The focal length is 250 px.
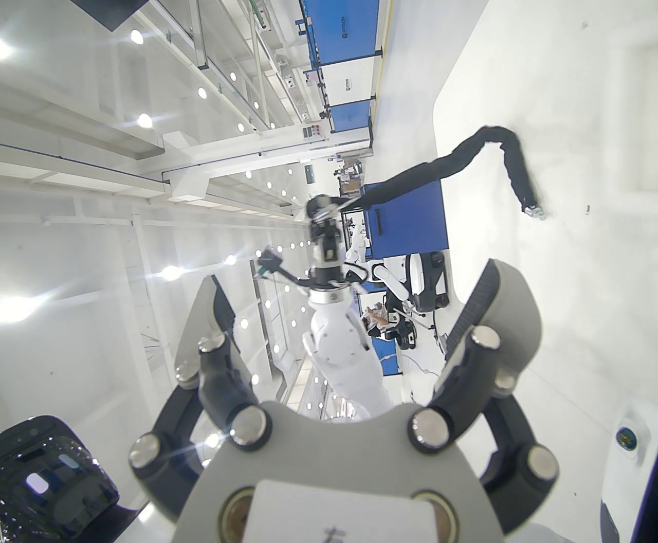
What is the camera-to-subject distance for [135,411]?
2795 millimetres

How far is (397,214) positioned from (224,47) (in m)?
5.262

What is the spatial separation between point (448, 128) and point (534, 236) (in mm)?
407

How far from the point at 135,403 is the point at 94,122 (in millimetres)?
3411

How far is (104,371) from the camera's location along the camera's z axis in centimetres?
260.1

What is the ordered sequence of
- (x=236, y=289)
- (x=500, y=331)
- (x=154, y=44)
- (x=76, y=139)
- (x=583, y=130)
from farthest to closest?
(x=236, y=289), (x=154, y=44), (x=76, y=139), (x=583, y=130), (x=500, y=331)

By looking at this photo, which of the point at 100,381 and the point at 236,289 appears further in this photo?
the point at 236,289

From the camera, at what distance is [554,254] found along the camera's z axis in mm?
339

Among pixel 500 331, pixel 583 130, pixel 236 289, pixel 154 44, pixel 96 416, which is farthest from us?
pixel 236 289

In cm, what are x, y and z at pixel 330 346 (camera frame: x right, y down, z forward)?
(-0.7, 14.8, 41.4)

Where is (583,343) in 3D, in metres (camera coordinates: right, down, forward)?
(0.317, 0.109, 0.299)

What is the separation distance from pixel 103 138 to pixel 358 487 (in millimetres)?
4462

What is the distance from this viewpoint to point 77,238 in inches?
102.68

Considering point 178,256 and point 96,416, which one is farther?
point 178,256

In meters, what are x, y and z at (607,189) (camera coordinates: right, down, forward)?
(0.296, -0.075, 0.252)

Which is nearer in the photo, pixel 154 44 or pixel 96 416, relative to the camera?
pixel 96 416

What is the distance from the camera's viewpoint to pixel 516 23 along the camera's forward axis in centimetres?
33.9

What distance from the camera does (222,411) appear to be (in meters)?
0.065

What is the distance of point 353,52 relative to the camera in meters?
3.957

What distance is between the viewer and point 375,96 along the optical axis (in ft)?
16.223

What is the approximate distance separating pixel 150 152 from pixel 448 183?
4.499m

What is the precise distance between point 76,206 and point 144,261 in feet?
3.314

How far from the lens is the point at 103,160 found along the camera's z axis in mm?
3001
